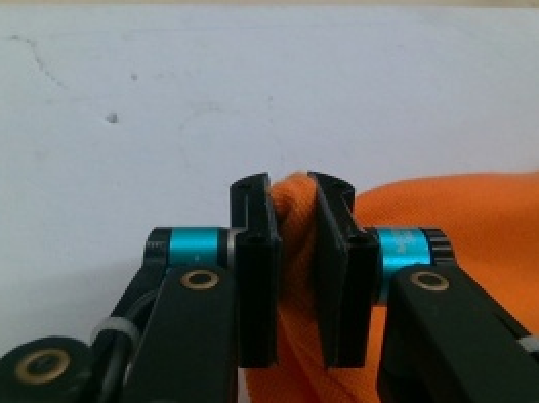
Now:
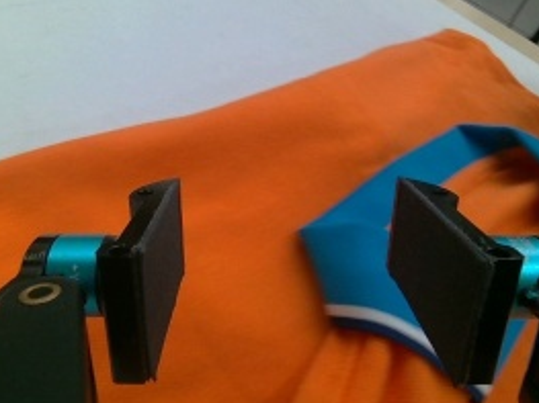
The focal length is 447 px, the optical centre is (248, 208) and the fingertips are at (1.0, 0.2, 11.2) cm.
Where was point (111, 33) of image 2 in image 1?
[336, 65]
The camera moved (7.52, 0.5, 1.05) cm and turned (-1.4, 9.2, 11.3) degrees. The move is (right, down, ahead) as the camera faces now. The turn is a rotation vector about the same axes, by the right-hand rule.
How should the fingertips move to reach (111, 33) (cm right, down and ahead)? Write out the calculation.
In image 1: (336, 65)
Lens distortion: small
Without the rotation = (336, 65) rotated by (1.4, -9.2, -11.3) degrees = (234, 47)
Disparity in x = 234 - 111 = 123 px
Pixels from centre = 234 - 248 = -14 px
Depth = (focal length * move right - pixels from centre * move ahead) / disparity = (447 * 7.52 - (-14) * 1.05) / 123 = (3361.44 - (-14.7)) / 123 = 3376.14 / 123 = 27.4 cm
Right of the camera ≈ -8.4 cm
Down from the camera ≈ -10.9 cm
From the fingertips = (right, down, depth) - fingertips = (-8.4, -10.9, 27.4) - (1.0, 0.2, 11.2) = (-9.4, -11.1, 16.2) cm
Between the fingers? no
